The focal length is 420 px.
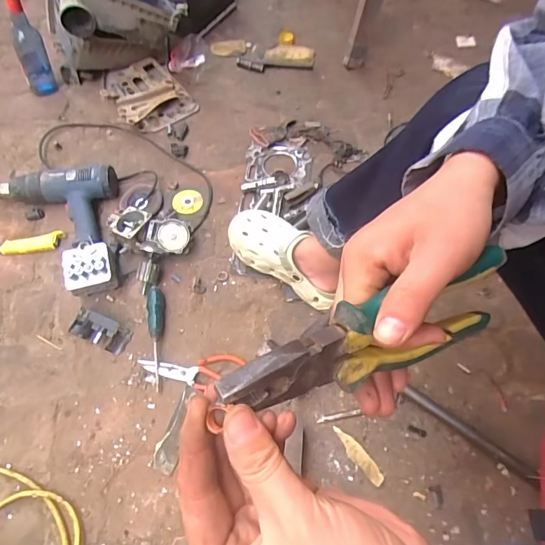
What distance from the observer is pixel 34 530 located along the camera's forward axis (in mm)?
619

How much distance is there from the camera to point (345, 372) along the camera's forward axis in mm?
227

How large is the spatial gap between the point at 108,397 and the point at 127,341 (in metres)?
0.100

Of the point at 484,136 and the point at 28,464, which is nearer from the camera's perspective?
the point at 484,136

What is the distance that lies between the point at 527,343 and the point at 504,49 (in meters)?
0.624

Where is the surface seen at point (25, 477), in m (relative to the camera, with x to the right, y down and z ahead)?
(-0.383, 0.318, 0.654)

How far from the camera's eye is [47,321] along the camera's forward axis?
763 mm

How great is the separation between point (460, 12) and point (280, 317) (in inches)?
39.06

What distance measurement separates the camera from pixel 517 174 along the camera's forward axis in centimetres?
24.8

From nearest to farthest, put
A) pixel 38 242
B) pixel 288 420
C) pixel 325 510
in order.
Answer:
1. pixel 325 510
2. pixel 288 420
3. pixel 38 242

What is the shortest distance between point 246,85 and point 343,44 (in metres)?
0.271

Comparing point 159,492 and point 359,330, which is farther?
point 159,492

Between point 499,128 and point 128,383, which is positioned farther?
point 128,383

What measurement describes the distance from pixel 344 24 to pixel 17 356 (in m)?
1.070

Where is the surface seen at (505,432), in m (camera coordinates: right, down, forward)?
(0.382, 0.262, 0.690)

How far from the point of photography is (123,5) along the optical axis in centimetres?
82.7

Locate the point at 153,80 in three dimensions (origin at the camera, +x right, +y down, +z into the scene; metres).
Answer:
(-0.275, -0.441, 0.968)

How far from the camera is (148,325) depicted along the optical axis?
739 mm

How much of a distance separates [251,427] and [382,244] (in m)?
0.117

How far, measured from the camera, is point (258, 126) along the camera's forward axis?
957 millimetres

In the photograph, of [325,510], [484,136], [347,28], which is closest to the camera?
[325,510]

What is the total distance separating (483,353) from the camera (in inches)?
29.80

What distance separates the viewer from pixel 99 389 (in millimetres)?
711
